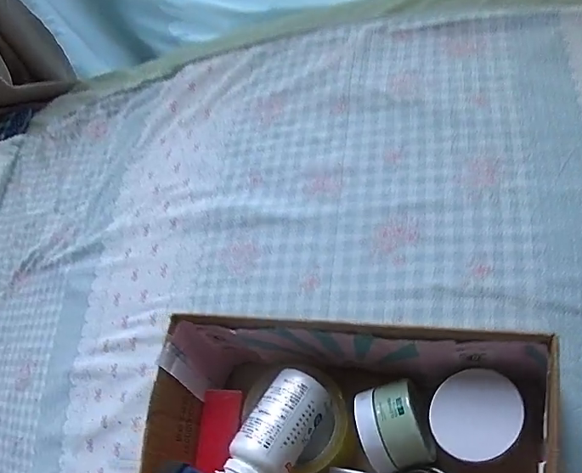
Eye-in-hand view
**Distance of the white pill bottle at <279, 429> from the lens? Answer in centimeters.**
Relative to the camera, the white pill bottle at <279, 429> sits at a depth of 37.5cm.

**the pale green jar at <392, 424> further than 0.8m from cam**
No.

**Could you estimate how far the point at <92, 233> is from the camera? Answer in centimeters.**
The point at <92, 233> lies at roughly 72.2cm from the camera.

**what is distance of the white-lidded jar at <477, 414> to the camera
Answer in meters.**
From the viewpoint of this photo, the white-lidded jar at <477, 414> is 0.335m away.

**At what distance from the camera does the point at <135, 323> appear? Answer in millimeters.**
The distance from the camera to the point at <135, 323> is 600mm.

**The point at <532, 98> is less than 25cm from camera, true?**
No.

